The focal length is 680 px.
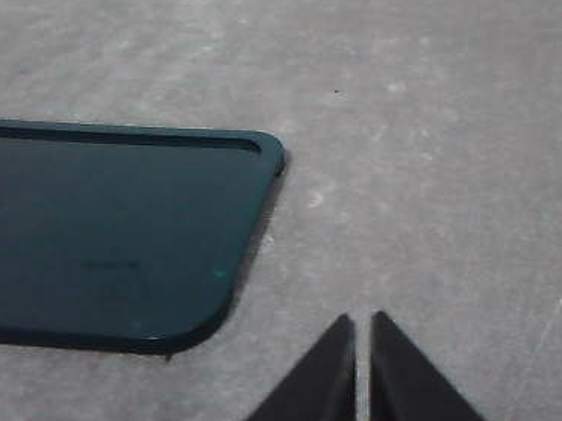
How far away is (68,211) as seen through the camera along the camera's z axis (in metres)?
0.359

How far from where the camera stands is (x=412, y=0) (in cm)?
59.2

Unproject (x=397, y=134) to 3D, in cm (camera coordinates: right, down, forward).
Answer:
(7.0, -4.6, 40.6)

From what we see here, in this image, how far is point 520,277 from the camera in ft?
0.980

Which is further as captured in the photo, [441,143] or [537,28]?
[537,28]

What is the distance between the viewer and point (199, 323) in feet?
0.933

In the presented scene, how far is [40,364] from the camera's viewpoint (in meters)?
0.283

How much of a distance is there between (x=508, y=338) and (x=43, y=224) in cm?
22.7

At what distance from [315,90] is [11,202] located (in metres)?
0.199

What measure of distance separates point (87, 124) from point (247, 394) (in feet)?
0.754

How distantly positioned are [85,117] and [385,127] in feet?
0.620

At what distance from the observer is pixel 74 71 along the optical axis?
0.503 meters

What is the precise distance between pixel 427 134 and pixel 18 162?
0.234 metres

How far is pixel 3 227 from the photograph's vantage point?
0.352 m

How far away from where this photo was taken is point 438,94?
444 millimetres

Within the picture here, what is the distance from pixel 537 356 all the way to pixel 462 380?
3.3 cm

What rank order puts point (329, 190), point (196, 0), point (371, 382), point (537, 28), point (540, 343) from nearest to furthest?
point (371, 382) < point (540, 343) < point (329, 190) < point (537, 28) < point (196, 0)

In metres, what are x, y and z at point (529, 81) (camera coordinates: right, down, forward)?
(0.171, -0.089, 0.453)

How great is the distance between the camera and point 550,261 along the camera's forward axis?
30.5 centimetres

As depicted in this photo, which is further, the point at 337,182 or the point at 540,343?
the point at 337,182

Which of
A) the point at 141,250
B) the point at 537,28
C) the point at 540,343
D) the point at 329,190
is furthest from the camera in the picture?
the point at 537,28

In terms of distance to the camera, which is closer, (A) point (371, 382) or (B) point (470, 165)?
(A) point (371, 382)

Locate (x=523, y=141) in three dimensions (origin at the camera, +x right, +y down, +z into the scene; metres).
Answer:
(0.143, -0.041, 0.391)
